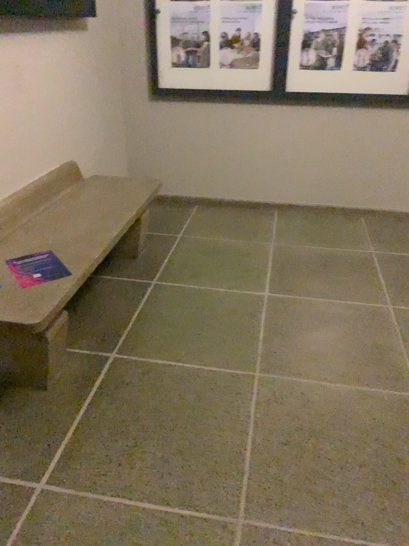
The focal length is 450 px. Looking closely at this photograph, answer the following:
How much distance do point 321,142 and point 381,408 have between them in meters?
2.26

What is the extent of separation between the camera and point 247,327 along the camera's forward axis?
2348mm

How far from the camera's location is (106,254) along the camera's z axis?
91.9 inches

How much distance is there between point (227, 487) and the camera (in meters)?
1.54

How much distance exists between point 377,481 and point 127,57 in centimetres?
325

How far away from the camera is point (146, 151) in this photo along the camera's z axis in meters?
3.80

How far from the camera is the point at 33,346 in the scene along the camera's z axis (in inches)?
72.8

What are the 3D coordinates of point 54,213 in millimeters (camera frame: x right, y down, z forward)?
(-810, -322, 2456)

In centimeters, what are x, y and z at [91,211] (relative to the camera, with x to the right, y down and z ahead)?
(-62, -34, 249)

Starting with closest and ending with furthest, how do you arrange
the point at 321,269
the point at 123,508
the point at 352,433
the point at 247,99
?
the point at 123,508 < the point at 352,433 < the point at 321,269 < the point at 247,99

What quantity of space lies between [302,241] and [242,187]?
0.81m

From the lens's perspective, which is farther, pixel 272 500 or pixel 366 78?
pixel 366 78

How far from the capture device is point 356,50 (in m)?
3.16

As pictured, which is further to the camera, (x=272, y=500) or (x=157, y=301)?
(x=157, y=301)

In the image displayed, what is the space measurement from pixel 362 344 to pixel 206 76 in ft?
7.59

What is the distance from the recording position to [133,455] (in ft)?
5.41

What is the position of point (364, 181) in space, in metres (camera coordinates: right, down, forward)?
(1.26, -0.72, 3.57)

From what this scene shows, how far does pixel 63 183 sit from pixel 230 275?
115cm

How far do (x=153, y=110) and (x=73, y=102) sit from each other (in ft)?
3.02

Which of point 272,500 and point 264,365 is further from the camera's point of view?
point 264,365

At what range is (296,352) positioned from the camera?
7.11ft

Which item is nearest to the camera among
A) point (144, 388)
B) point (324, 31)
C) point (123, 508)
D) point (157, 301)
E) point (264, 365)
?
point (123, 508)

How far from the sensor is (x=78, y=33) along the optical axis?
277 cm
